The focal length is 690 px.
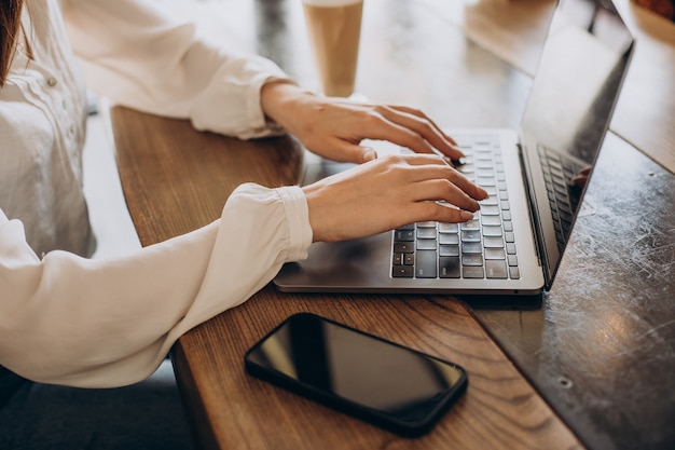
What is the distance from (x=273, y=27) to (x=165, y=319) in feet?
2.79

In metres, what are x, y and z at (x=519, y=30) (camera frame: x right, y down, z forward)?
(0.34, -0.36, 1.28)

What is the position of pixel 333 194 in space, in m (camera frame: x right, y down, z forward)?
(0.00, -0.03, 0.68)

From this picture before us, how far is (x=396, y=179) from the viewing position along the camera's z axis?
0.69 metres

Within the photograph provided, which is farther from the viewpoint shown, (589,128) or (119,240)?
(119,240)

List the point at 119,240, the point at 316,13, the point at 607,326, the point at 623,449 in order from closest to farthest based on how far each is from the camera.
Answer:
the point at 623,449, the point at 607,326, the point at 316,13, the point at 119,240

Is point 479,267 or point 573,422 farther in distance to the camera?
point 479,267

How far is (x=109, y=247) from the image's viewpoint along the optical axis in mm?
1279

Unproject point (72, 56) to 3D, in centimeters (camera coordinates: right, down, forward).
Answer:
(-38, -24, 99)

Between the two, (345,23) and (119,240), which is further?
(119,240)

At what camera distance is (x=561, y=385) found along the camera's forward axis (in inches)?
21.5

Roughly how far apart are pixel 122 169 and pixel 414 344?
1.59ft

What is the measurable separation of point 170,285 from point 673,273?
48cm

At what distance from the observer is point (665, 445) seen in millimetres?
492

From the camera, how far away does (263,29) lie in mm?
1314

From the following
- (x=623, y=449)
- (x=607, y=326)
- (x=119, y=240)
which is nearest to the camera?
(x=623, y=449)

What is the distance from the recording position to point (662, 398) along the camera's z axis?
20.9 inches

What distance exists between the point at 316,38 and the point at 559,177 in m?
0.45

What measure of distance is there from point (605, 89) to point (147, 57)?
2.20 ft

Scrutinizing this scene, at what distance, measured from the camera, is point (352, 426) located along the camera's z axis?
1.68 ft

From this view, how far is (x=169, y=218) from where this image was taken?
78cm

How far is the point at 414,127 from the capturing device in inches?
32.9

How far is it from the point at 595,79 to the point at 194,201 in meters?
0.46
